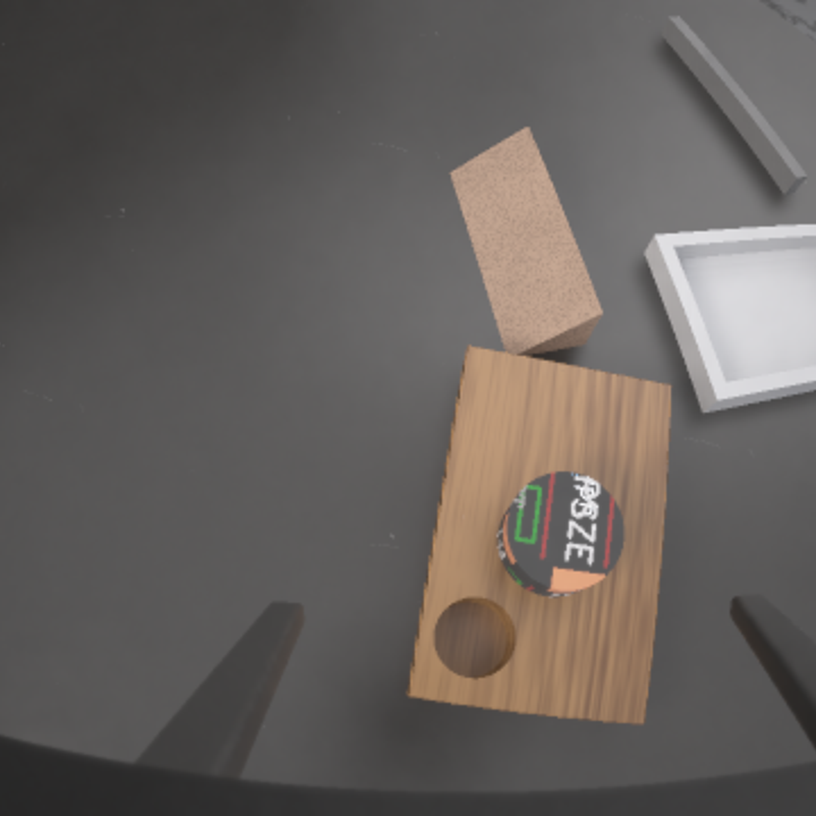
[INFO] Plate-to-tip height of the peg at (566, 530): 23 mm
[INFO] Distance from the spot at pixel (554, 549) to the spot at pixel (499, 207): 180 mm
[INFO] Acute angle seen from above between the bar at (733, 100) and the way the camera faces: 24 deg
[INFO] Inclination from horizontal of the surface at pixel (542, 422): 0 deg
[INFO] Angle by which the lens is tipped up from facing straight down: 21 deg
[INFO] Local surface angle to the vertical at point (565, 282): 51 deg
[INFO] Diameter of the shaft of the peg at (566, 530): 45 mm
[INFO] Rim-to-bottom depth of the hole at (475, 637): 22 mm
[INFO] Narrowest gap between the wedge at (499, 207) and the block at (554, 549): 9 mm
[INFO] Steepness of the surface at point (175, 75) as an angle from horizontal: 0 deg
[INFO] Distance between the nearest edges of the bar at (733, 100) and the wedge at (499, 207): 159 mm
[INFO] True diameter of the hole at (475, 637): 32 mm
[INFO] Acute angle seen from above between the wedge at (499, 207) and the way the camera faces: 16 deg
